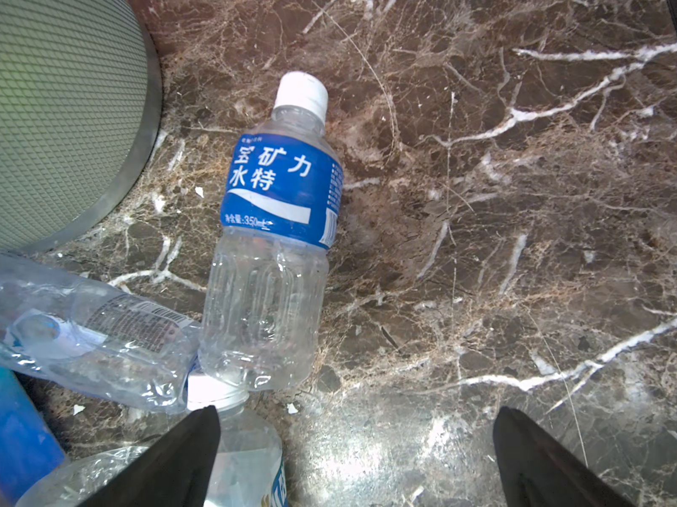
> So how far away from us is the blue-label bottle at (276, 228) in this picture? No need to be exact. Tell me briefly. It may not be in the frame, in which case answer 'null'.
Somewhere near 142 millimeters.
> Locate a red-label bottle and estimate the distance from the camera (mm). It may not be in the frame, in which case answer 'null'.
null
